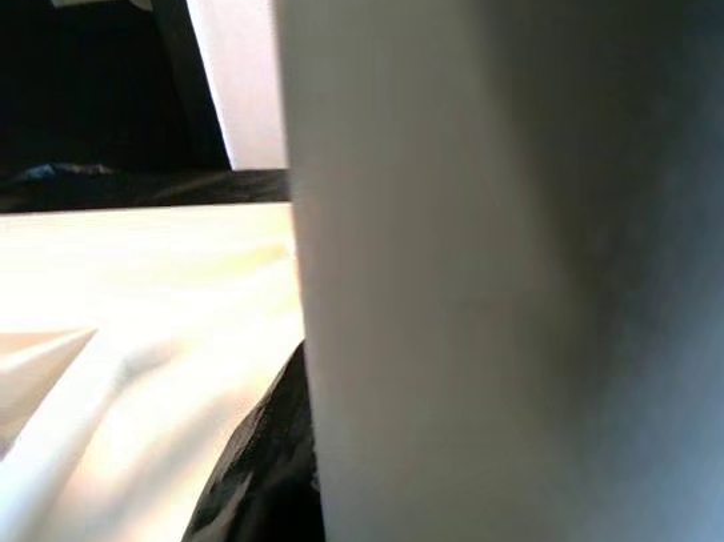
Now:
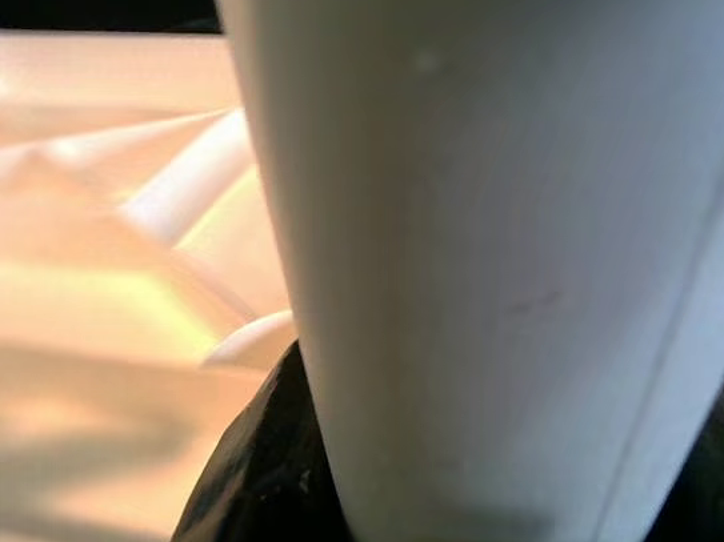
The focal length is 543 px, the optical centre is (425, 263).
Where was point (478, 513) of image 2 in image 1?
out of view
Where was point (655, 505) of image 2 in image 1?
out of view
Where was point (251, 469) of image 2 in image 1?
on the gripper
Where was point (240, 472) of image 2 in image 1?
on the gripper
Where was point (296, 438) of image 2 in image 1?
on the gripper
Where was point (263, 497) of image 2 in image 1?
on the gripper
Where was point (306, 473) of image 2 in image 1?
on the gripper
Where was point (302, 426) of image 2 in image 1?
on the gripper
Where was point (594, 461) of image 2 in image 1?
out of view
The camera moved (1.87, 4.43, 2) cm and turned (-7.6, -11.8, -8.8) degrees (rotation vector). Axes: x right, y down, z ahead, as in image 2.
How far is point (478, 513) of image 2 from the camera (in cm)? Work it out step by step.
Same point in image 1: out of view, so can't triangulate
Depth ≈ 5.4 cm
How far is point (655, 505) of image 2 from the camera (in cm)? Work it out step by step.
Same point in image 1: out of view, so can't triangulate
Depth ≈ 5.9 cm
